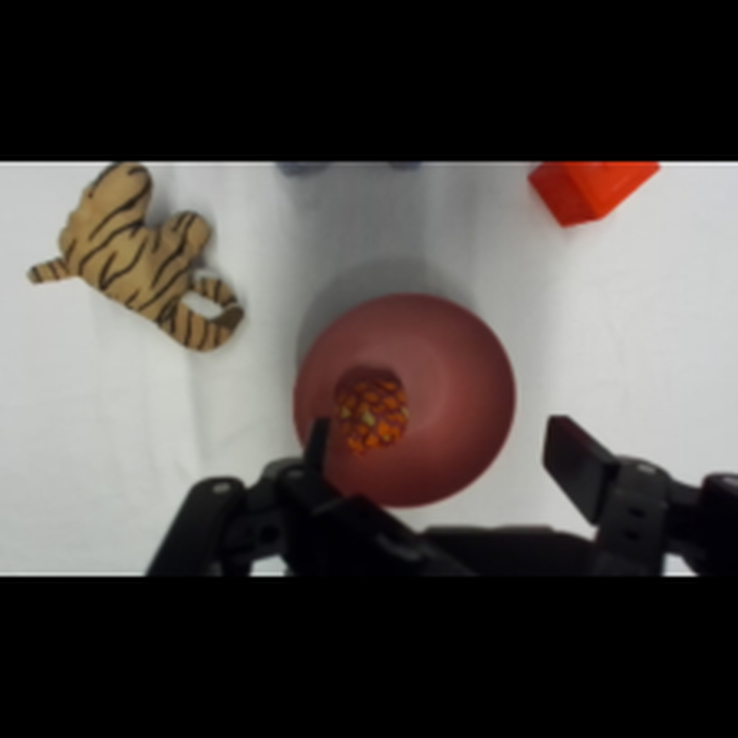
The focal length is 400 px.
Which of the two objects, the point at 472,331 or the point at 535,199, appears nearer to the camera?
the point at 472,331

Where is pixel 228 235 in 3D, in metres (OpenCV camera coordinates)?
(-0.118, -0.116, 0.332)

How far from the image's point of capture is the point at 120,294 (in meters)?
0.277

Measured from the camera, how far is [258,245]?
33.5 cm

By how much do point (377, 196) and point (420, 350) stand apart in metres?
0.136

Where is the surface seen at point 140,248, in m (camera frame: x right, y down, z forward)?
(-0.156, -0.085, 0.269)

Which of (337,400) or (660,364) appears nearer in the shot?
(337,400)

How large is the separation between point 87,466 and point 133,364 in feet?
0.353

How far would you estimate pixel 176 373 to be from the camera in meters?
0.352

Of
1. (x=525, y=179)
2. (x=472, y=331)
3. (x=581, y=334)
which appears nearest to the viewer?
(x=472, y=331)

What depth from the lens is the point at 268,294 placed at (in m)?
0.344

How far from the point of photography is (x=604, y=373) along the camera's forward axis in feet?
1.252

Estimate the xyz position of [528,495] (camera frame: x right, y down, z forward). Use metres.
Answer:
(0.160, 0.124, 0.403)

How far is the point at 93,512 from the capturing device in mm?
373

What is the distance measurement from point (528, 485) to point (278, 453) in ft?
0.820

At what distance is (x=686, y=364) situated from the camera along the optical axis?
1.265 feet

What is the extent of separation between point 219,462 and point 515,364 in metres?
0.292

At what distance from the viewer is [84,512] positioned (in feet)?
1.222

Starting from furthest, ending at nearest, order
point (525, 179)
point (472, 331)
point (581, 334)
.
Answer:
point (581, 334) → point (525, 179) → point (472, 331)

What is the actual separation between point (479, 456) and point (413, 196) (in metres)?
0.227

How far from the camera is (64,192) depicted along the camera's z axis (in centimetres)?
31.6

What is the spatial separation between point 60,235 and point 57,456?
210 millimetres

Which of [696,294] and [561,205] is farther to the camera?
[696,294]
